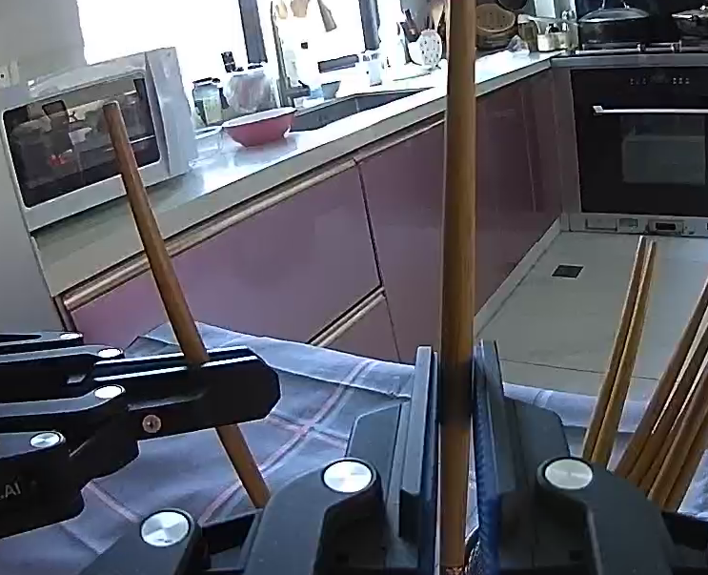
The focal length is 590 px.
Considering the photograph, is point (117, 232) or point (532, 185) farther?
point (532, 185)

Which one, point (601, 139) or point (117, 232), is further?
point (601, 139)

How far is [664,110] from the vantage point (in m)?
2.023

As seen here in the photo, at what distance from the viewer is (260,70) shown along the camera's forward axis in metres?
1.621

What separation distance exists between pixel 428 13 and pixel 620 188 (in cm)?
116.2

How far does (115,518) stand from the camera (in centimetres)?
40.7

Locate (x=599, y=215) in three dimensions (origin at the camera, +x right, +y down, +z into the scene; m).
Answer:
(1.084, -0.310, 2.418)

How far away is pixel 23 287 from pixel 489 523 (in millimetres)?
688

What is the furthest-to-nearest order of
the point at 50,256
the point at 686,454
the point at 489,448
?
the point at 50,256
the point at 686,454
the point at 489,448

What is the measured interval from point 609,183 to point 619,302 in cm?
68.7

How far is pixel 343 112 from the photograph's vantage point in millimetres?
1765

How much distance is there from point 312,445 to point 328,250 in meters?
0.802

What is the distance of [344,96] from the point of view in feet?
6.114

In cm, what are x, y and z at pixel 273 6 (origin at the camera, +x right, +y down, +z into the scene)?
(-26.6, -82.5, 159.7)

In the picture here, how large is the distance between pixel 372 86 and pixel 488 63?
0.523m

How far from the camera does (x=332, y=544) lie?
0.241 ft

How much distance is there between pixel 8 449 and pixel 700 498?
0.360 meters

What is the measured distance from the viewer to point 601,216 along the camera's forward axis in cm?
242.1

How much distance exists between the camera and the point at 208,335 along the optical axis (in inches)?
25.55

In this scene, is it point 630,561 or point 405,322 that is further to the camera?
point 405,322

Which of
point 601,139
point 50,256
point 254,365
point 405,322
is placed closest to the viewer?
point 254,365

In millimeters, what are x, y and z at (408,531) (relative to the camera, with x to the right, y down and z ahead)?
(7, 34, 76)

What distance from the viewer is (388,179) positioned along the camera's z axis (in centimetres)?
138.7
